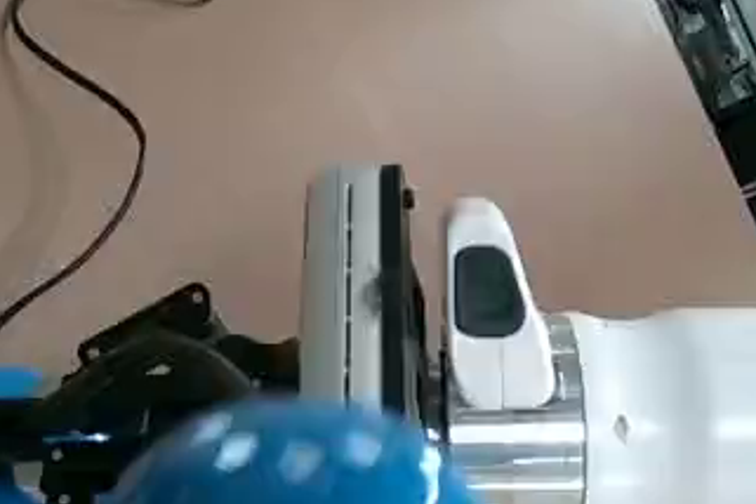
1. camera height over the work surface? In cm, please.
The camera is at 39.2 cm.
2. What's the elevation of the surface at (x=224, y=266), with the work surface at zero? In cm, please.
It's 0.0 cm up.
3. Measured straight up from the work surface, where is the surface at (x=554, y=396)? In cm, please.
It's 23.5 cm up.
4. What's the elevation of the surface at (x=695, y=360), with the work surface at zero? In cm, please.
Its height is 27.2 cm.
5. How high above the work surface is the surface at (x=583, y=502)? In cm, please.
It's 23.0 cm up.
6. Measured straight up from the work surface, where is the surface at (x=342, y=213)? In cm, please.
It's 21.2 cm up.
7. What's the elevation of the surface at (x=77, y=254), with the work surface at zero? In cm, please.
Its height is 0.0 cm.
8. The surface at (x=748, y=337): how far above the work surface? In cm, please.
It's 28.7 cm up.
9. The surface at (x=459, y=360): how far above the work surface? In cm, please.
Its height is 21.8 cm.
